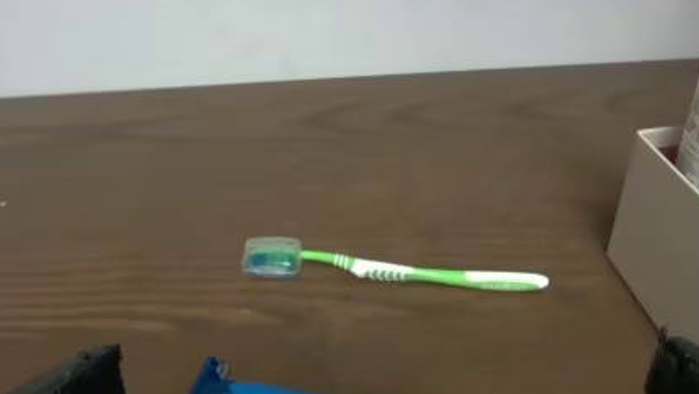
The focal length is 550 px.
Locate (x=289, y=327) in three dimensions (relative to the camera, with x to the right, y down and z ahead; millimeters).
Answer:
(-34, 74, 318)

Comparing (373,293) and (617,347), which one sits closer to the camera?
(617,347)

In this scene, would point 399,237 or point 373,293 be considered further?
point 399,237

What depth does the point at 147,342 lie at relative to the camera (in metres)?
0.316

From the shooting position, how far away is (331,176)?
0.442 metres

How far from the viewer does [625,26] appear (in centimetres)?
57.1

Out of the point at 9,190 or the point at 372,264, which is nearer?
the point at 372,264

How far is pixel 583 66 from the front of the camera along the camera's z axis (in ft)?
1.934

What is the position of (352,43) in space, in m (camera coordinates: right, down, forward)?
(0.003, -0.163, 0.576)

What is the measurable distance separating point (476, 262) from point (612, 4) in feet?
1.226

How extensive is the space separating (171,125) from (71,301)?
225mm

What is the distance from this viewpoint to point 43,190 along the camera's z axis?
449mm

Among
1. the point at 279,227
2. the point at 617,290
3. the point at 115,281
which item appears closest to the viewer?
the point at 617,290

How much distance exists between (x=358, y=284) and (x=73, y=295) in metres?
0.178

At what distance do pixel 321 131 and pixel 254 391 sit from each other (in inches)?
11.07

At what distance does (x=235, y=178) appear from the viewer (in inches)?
17.61

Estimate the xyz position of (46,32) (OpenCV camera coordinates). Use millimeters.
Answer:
(-307, -167, 562)

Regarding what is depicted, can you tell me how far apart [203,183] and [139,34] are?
0.721 feet

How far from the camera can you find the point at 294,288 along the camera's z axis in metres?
0.343

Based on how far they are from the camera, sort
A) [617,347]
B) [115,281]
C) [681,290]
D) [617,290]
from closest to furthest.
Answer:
[681,290]
[617,347]
[617,290]
[115,281]

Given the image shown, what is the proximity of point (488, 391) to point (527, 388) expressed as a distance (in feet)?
0.066

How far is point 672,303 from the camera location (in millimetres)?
280

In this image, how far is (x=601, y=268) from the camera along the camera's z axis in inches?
13.38
